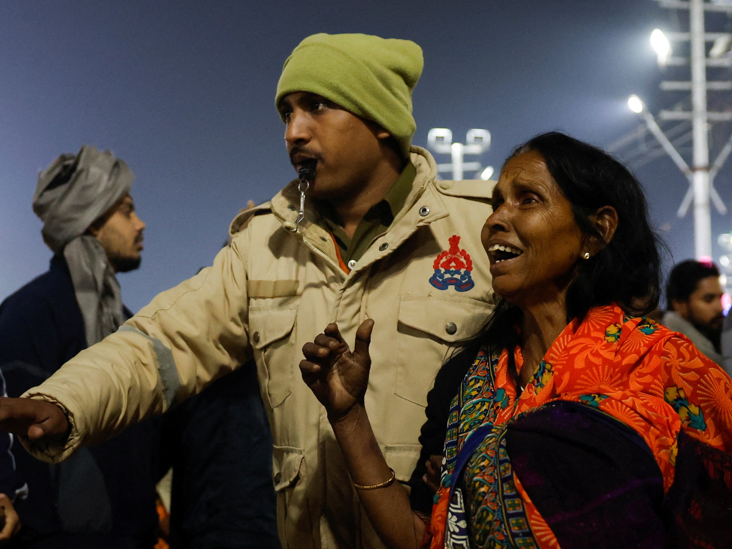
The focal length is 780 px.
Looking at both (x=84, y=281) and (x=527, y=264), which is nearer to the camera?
(x=527, y=264)

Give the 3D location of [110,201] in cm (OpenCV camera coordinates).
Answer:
(-101, -29, 304)

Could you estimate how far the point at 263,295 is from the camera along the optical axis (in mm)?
1896

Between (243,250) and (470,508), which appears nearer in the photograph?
(470,508)

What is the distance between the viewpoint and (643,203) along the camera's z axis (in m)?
1.49

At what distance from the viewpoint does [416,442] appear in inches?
67.6

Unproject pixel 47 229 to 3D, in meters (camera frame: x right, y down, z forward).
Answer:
(-1.24, -0.18, 2.96)

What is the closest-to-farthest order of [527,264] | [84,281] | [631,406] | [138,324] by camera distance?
[631,406] < [527,264] < [138,324] < [84,281]

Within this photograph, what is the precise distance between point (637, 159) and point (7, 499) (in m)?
15.1

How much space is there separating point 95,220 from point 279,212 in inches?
54.6

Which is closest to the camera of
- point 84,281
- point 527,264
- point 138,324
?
point 527,264

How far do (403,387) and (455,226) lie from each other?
411 millimetres

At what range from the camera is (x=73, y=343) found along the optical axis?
8.61ft

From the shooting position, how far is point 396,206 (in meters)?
1.97

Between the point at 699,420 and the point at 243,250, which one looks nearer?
the point at 699,420

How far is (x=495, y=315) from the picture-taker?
163cm

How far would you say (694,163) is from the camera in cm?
1214

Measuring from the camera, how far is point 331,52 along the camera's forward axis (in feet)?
6.37

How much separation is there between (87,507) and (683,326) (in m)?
3.28

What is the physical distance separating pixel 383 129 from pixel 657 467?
3.68ft

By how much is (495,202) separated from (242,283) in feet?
2.41

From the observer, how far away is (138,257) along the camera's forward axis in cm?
314

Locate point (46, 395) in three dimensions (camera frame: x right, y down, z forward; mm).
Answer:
(-603, 229, 1431)
